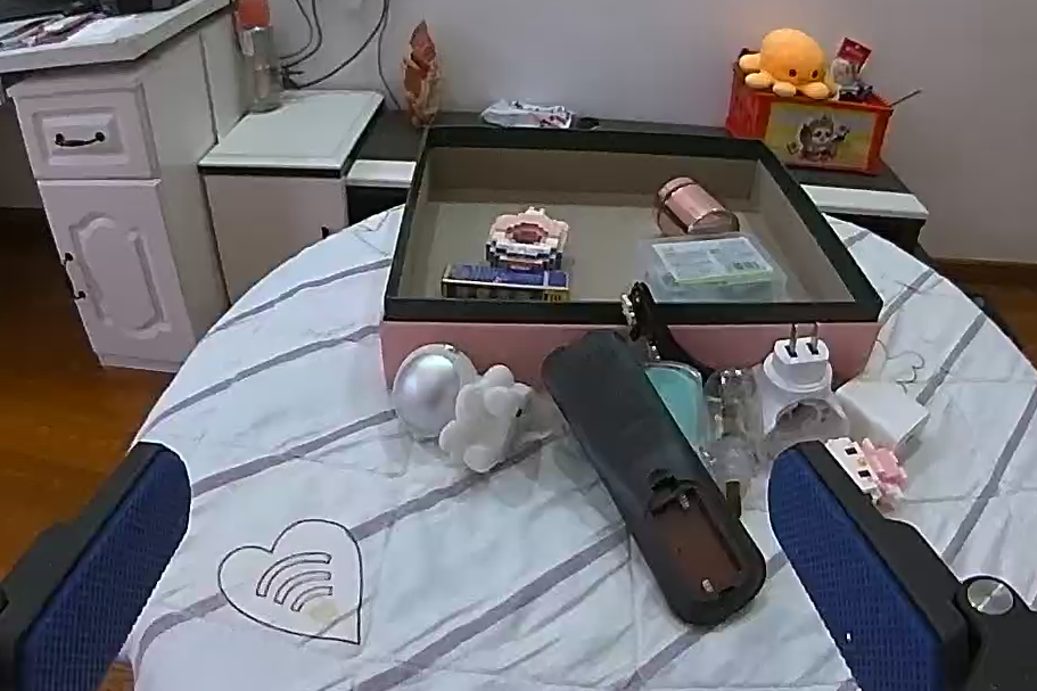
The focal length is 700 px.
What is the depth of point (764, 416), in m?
0.330
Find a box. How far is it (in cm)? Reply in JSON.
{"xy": [474, 171], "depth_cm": 56.8}
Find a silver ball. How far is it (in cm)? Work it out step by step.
Pixel: (429, 381)
Opposite edges: (407, 426), (452, 346)
Span in the image = √((452 − 407)² + (426 − 346)²) = 92 px
Actual span ≈ 4.6 cm
Distance = focal length × actual span ÷ span in the image = 700 × 4.6 ÷ 92 = 35.0 cm
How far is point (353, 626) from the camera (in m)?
0.255
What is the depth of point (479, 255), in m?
0.493
